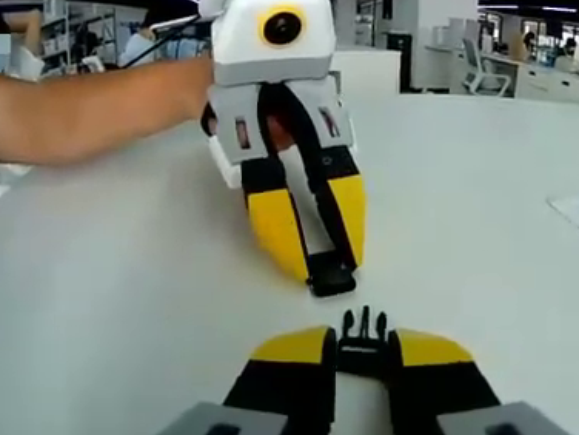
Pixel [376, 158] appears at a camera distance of 29.1 centimeters.
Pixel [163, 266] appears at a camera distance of 18.0 centimeters.
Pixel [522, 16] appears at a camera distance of 371.3 centimeters.
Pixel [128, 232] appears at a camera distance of 21.4 centimeters.
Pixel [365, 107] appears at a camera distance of 47.0 centimeters.
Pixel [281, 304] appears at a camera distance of 15.0 centimeters.
